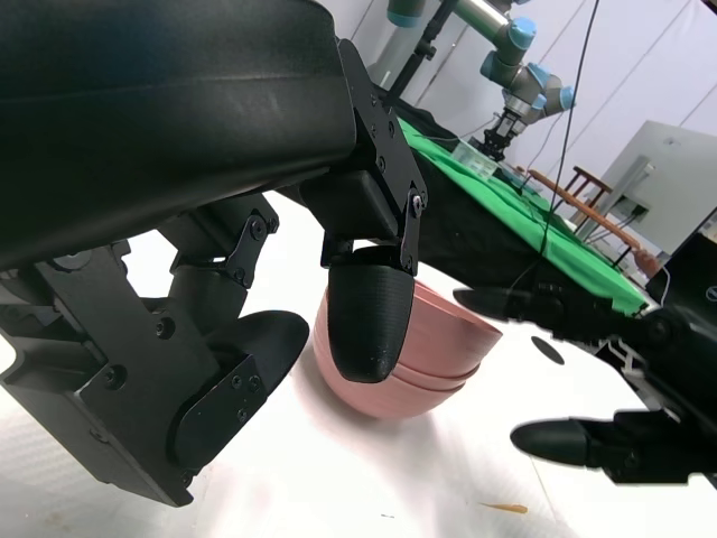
The z-distance from the camera to the point at (x=316, y=404) is 0.296 m.
The vector from the point at (x=660, y=111) to the point at (x=654, y=161) has a length of 0.782 m.
From the look of it, the point at (x=660, y=111) is 2.057 m from the camera.
The depth of the point at (x=654, y=161) exceeds that of the point at (x=594, y=464) by 1.258 m.
Of the two, the point at (x=241, y=498) and the point at (x=502, y=64), the farther is the point at (x=502, y=64).
The distance from the camera to the point at (x=673, y=436) is 0.230 m.
